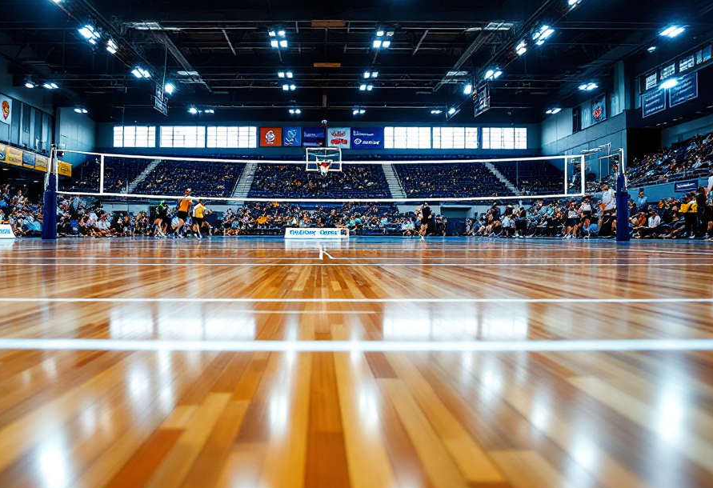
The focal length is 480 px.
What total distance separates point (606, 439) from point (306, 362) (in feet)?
2.15

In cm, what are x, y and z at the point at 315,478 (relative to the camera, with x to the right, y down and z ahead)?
(-6, 31, 64)

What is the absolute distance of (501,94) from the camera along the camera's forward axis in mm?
28419

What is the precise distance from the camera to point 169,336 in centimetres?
145

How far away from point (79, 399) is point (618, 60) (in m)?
27.2

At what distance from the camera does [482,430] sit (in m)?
0.82

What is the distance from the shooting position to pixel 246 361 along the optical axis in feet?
3.94

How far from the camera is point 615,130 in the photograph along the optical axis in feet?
80.9

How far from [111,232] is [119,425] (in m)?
21.1

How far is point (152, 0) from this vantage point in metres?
14.3

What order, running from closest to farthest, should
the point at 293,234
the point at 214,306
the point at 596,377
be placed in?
the point at 596,377 → the point at 214,306 → the point at 293,234

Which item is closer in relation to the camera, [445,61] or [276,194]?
[445,61]

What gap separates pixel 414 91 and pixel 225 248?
20.7 meters

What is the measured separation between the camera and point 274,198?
28.6 meters

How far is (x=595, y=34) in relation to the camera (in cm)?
2016

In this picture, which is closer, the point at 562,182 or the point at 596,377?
the point at 596,377

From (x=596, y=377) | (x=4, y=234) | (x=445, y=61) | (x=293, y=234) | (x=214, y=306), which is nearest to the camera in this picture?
(x=596, y=377)

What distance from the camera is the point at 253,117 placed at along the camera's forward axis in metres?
30.8

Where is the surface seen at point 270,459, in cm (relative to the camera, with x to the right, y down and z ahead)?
(-12, 30, 69)

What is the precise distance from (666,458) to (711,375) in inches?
21.5

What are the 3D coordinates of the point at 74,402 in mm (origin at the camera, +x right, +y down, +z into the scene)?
(-527, 294, 869)

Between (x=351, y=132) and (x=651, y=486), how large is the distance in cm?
3209

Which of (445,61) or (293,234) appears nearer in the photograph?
(293,234)
